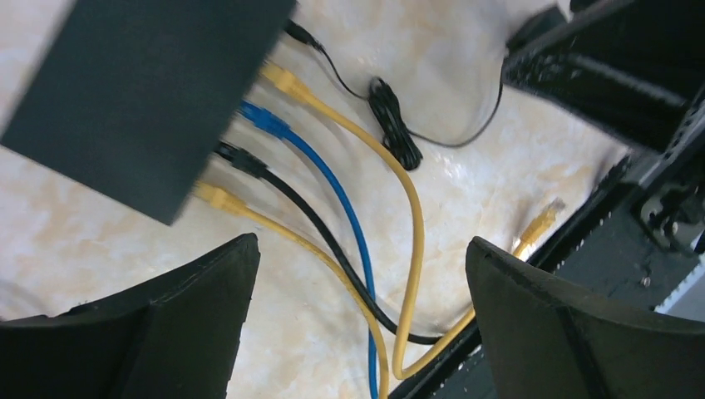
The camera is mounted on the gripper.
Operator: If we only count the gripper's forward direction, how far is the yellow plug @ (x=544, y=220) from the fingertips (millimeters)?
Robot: Roughly 99 millimetres
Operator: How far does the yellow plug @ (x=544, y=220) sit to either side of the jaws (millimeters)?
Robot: Right by 157 millimetres
